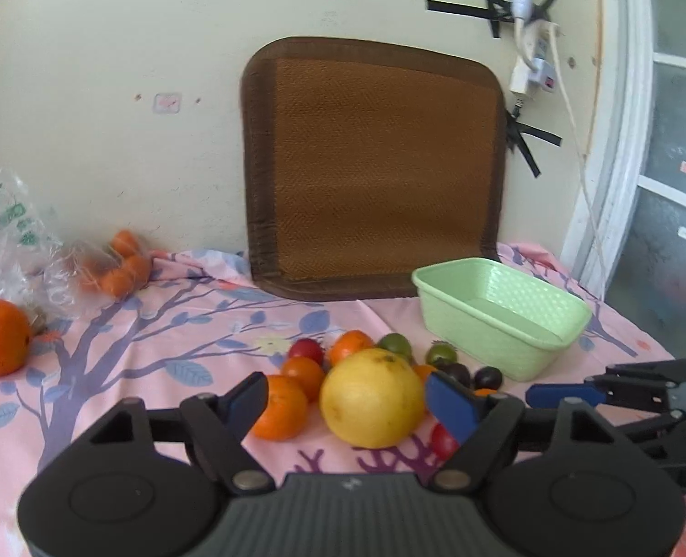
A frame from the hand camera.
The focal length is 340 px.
[INFO] camera depth of the point at (390, 470) (millimeters): 182
[INFO] depth reading for the point at (590, 259) (millimeters): 594
[INFO] the point at (86, 319) → the point at (390, 470) length (millimeters): 309
[INFO] range the point at (225, 323) to the point at (221, 431) (millimeters): 253
[INFO] nearest to cam (the point at (426, 291)|the point at (221, 431)): point at (221, 431)
[INFO] the point at (225, 323) distance from viewpoint (millimeters): 315
